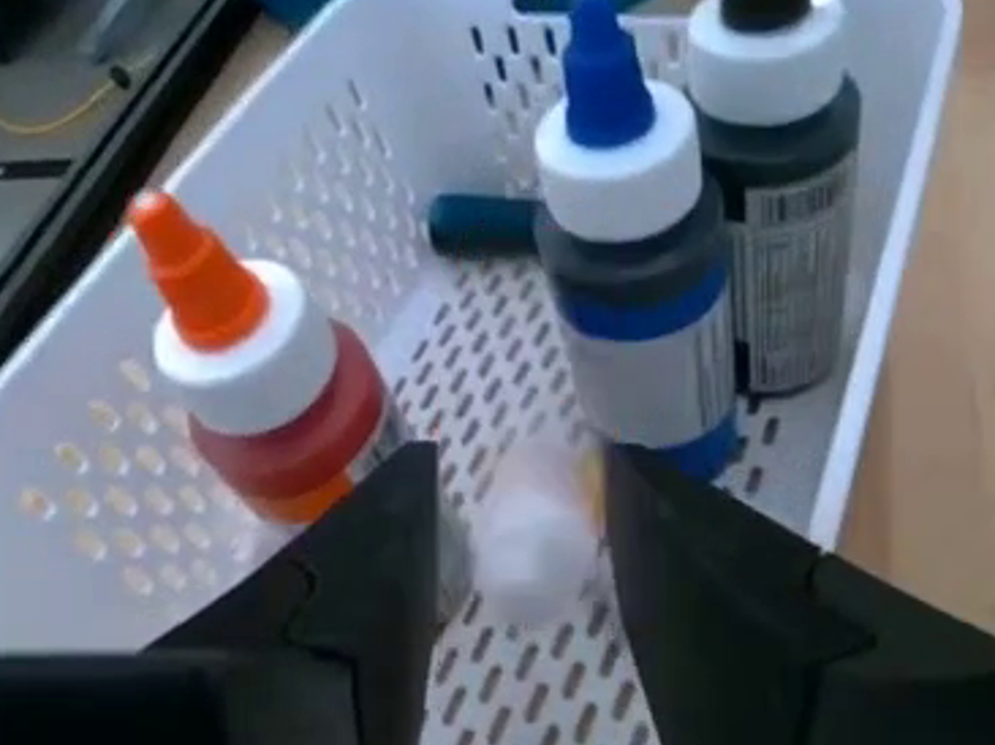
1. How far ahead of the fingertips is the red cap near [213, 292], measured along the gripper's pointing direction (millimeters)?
about 29 mm
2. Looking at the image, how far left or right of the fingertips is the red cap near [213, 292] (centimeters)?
left by 4.5 cm
